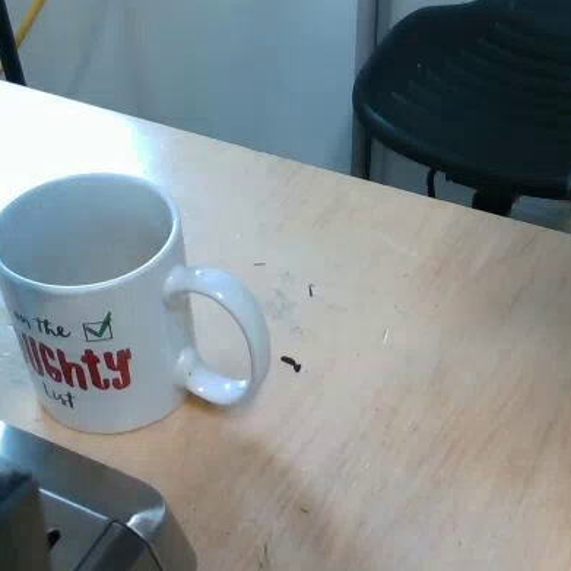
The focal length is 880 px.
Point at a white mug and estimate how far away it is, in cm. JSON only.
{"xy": [95, 303], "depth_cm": 35.3}
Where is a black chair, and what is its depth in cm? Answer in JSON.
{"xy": [497, 69], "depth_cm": 97.6}
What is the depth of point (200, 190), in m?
0.550
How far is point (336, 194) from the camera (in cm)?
54.5
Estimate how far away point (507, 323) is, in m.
0.465
